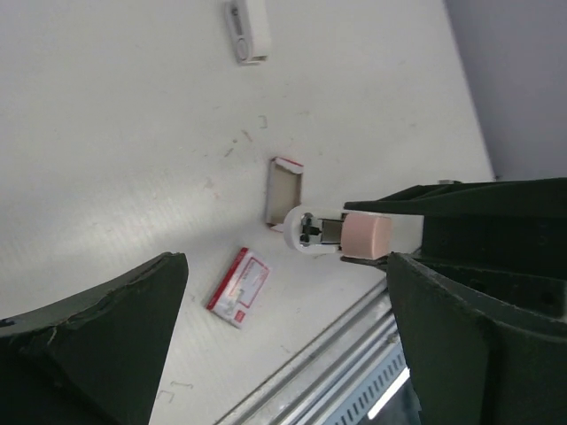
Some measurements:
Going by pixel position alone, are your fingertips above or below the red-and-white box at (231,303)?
The fingertips appear above the red-and-white box at (231,303) in the 2D image.
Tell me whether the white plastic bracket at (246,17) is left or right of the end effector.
left
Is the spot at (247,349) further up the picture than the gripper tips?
No.
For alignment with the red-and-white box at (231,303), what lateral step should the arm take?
My estimate is 4.9 cm to the left.
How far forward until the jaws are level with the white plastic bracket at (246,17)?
The white plastic bracket at (246,17): 27.7 cm.
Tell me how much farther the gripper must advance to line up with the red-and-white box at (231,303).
6.0 cm along the approach axis.
